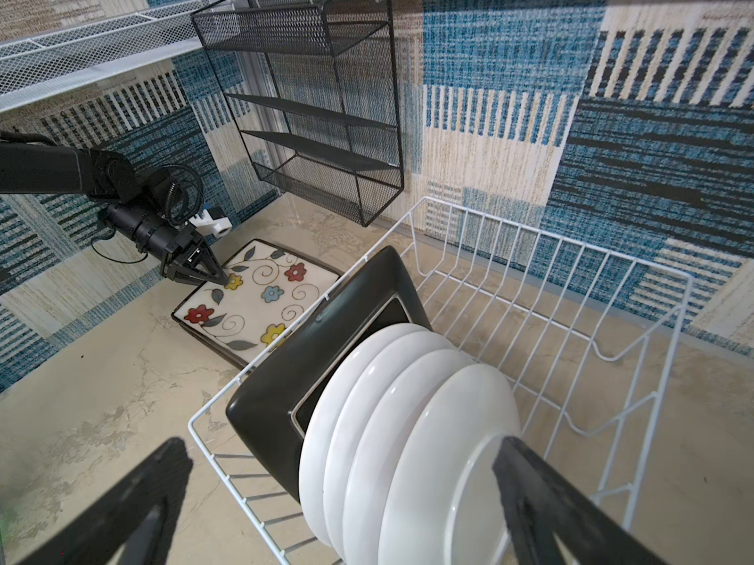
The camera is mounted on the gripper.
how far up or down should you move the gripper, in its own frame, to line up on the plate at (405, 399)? The up/down move of the end effector in its own frame that lines it up with the plate at (405, 399) is 93 millimetres down.
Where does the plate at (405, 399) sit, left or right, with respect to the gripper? Aligning the TCP with the plate at (405, 399) requires a shift to the right.
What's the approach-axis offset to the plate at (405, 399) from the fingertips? In the pointing direction, the distance still to close between the jaws and the plate at (405, 399) is 110 millimetres.
